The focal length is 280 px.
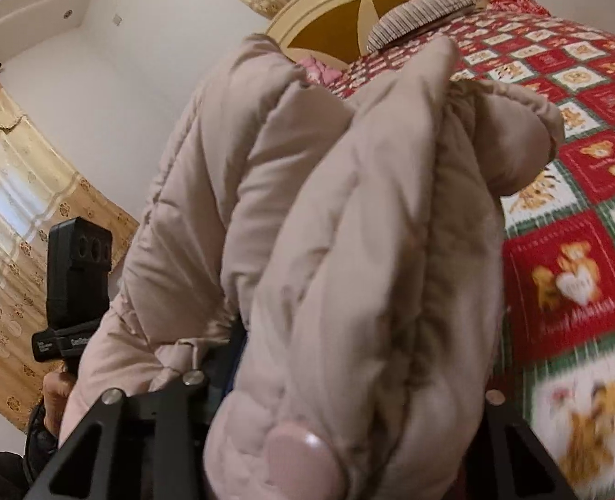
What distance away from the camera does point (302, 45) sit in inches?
50.83

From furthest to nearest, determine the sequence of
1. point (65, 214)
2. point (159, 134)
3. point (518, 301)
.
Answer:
point (159, 134)
point (65, 214)
point (518, 301)

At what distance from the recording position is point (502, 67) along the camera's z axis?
0.34 metres

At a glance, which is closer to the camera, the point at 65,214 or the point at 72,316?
the point at 72,316

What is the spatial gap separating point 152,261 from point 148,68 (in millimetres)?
2262

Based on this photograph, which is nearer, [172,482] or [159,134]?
[172,482]

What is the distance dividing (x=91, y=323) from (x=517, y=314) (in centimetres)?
25.5

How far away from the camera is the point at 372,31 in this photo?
988mm

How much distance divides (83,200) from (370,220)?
1.63 metres

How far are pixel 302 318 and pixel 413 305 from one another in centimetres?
2.1

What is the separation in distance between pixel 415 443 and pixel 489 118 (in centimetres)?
8.1

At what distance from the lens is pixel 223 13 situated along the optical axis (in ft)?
4.04

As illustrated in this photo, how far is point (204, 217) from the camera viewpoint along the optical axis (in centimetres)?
9.4

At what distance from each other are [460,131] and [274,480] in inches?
3.36

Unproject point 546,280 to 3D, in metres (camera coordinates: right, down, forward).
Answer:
(0.152, 0.019, 0.133)

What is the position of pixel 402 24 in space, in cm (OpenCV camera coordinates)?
(41.1, -96.4, 88.9)

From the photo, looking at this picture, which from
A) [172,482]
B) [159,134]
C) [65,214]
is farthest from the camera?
[159,134]

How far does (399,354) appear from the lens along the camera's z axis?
1.86 inches

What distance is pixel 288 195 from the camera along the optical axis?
0.08 m

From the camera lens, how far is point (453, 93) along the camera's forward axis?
0.06 m

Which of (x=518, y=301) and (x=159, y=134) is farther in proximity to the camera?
(x=159, y=134)

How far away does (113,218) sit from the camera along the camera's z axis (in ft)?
4.25

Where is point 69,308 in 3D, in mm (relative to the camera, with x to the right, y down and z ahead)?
(-131, 32, 114)
